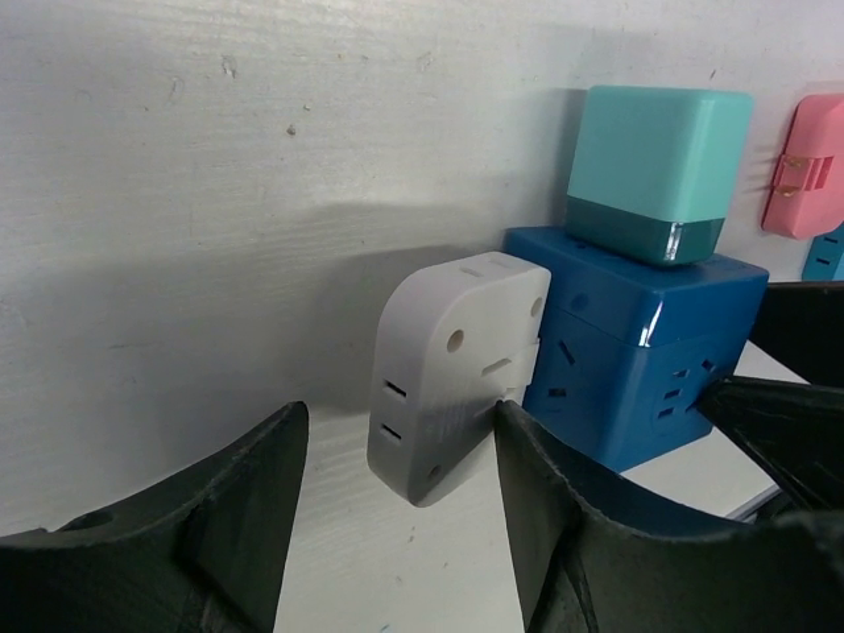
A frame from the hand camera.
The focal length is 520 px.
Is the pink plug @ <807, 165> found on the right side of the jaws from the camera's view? Yep
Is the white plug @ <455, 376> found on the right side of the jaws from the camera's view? Yep
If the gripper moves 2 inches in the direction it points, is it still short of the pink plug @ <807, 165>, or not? Yep
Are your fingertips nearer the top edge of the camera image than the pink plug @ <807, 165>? Nope
